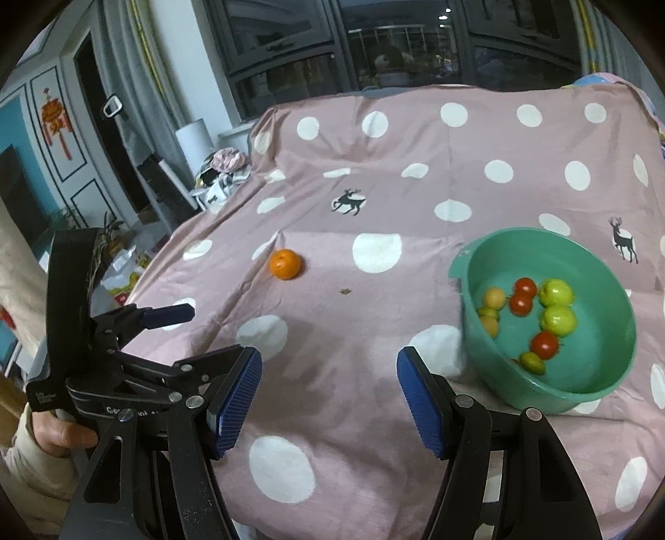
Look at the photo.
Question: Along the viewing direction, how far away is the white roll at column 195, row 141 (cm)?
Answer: Estimated at 96.0 centimetres.

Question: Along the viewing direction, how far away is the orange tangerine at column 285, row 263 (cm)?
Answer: Estimated at 34.7 centimetres.

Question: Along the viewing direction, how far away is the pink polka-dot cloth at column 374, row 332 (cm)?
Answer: Estimated at 26.9 centimetres.

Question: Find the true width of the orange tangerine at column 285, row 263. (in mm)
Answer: Maybe 44 millimetres.

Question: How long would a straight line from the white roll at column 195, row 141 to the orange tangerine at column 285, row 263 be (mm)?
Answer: 1071 millimetres

